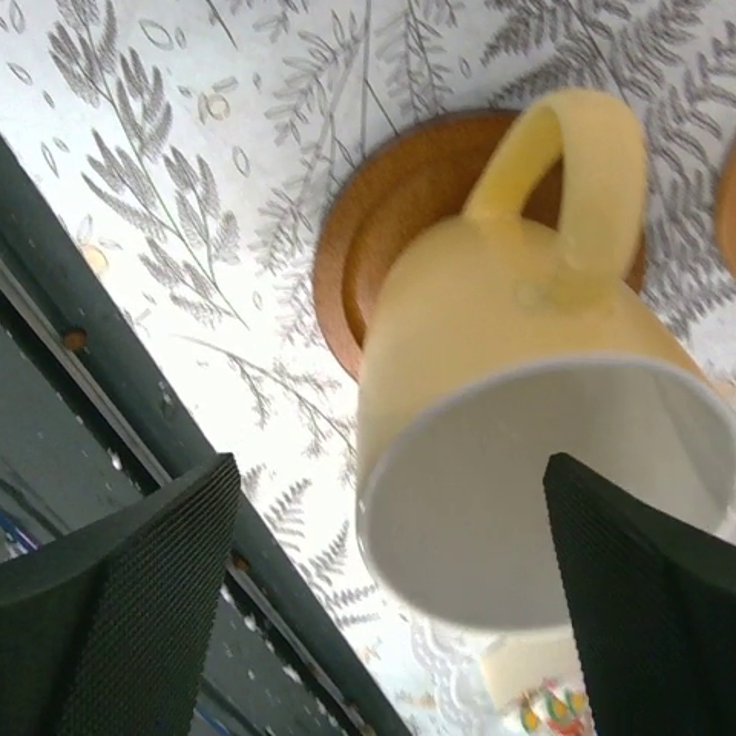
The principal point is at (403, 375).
<question>What is the position of the yellow cup relative to the gripper's fingertip point, as x, y, z in inches with camera axes x right, y up, z backward?</question>
<answer>(0.9, 0.8, 1.4)</answer>
